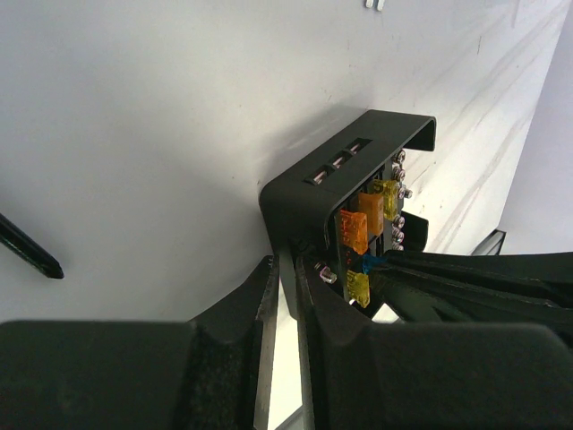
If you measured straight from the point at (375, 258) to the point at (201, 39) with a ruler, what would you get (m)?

0.119 m

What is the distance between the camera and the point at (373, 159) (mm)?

138 mm

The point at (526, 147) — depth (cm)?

55.6 cm

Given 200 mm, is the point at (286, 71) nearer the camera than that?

yes

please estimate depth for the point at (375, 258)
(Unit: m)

0.168 m

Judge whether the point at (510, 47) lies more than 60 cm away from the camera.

no

